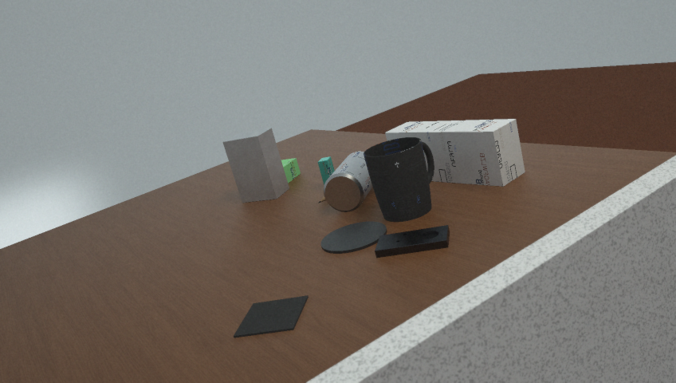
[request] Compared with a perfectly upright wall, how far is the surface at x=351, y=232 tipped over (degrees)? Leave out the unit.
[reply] 90
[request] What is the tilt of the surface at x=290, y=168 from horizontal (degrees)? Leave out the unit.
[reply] 89
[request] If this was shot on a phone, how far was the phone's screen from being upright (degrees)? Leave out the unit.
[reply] 17
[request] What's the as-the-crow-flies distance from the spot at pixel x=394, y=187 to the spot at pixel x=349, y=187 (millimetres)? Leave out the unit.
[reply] 117
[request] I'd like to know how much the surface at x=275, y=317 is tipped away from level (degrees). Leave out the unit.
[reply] 0
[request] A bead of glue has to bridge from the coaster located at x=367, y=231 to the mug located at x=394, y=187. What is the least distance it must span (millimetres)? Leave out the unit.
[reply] 14
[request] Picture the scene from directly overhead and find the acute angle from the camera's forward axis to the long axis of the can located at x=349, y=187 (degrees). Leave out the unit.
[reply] 21
